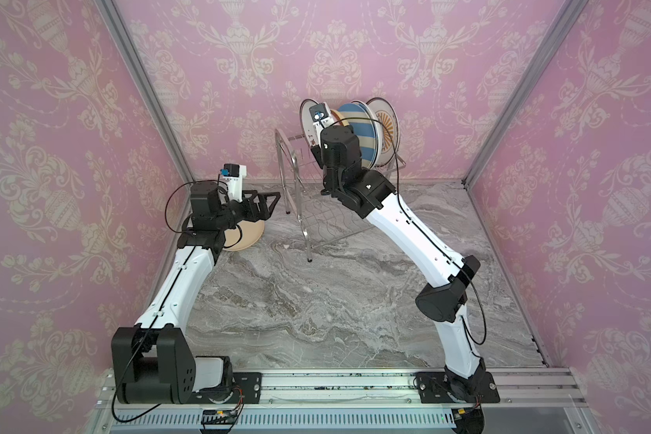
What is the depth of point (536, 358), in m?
0.80
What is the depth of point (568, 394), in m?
0.74
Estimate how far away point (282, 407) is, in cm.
73.1
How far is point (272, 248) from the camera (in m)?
1.03
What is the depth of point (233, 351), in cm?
81.9
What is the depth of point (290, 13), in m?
0.79
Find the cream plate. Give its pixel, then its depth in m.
(241, 236), 0.735 m
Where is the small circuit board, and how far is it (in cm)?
(208, 417), 74.6 cm
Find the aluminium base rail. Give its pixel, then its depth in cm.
(394, 401), 73.8 cm
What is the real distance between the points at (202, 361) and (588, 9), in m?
1.23
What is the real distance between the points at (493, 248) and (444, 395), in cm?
57.7
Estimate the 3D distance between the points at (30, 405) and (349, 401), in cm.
68.1
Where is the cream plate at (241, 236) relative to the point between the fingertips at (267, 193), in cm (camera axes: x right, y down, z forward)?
-5.6, 11.4, -6.6
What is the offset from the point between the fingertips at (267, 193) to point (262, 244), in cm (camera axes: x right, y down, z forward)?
-5.7, 17.0, 23.9
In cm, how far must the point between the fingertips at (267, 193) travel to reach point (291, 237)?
30.0
